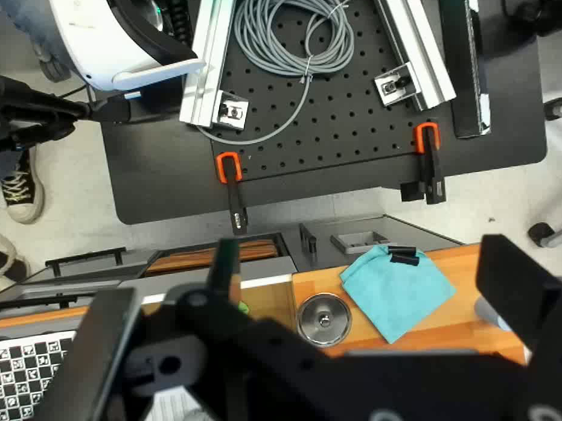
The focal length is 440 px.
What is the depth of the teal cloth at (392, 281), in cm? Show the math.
Actual size ≈ 15.1 cm
Opposite edges: (368, 251), (423, 318)
Apparent size = √((423 − 368)² + (318 − 251)²) = 87 px
Depth = focal length × actual size ÷ apparent size = 440 × 15.1 ÷ 87 = 76.4 cm
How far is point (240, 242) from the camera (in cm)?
135.1
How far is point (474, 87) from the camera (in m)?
0.61
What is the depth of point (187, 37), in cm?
56.1
